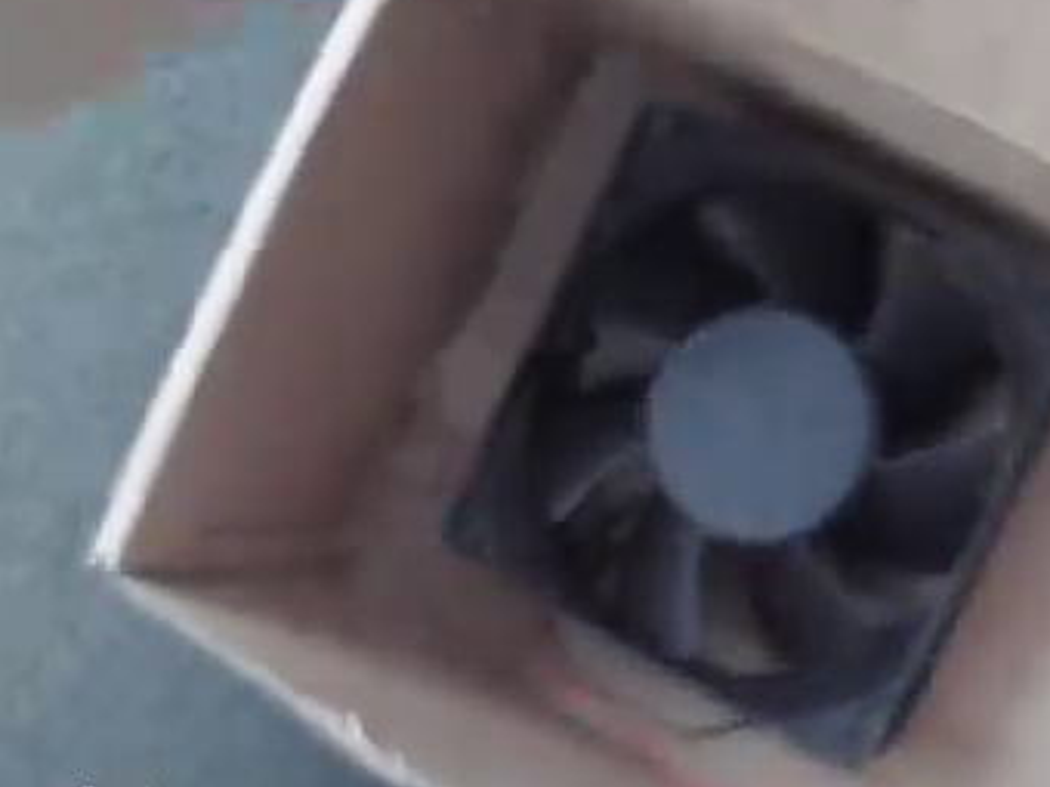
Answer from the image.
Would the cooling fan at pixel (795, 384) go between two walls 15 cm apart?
yes
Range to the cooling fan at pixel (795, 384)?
I'd say 29.9 cm.
